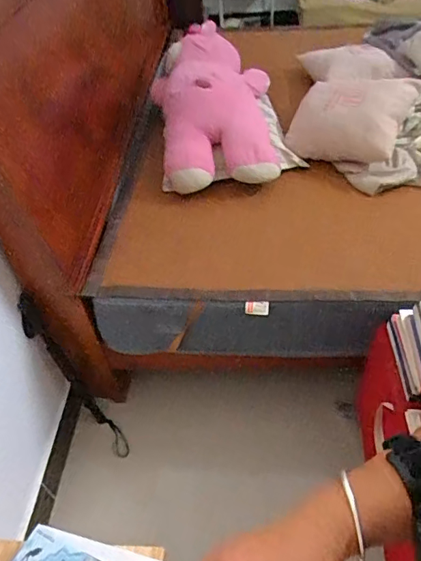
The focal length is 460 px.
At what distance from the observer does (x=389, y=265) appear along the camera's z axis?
4.566 ft

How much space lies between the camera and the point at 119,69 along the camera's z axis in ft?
3.748

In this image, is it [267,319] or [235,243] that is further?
[235,243]

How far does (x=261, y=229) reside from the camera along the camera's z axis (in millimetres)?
1367

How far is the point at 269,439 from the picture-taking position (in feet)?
4.899

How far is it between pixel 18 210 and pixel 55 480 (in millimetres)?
810

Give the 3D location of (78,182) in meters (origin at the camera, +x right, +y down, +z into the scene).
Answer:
(-0.318, -0.235, 1.113)

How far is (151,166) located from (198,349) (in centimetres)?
51.1

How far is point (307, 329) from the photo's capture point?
1081 millimetres

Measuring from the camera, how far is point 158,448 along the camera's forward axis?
1545 millimetres

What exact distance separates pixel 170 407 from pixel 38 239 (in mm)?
670

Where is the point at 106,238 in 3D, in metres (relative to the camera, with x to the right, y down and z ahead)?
(-0.271, -0.110, 1.209)

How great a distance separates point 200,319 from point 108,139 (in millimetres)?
497

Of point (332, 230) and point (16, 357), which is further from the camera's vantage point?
point (332, 230)

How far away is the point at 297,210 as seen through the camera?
132.1cm

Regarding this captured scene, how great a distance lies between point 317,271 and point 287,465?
65.6cm

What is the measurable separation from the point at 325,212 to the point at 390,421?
61.5 cm

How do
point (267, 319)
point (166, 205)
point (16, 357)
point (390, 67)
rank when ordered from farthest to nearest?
point (390, 67) > point (166, 205) > point (16, 357) > point (267, 319)

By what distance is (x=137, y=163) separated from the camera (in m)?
1.218

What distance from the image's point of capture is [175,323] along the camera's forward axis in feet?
3.643

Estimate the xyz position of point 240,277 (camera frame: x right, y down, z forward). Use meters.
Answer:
(0.095, -0.010, 1.464)

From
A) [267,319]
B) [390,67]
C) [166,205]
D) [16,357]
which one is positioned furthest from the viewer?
[390,67]

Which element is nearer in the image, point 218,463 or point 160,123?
point 160,123
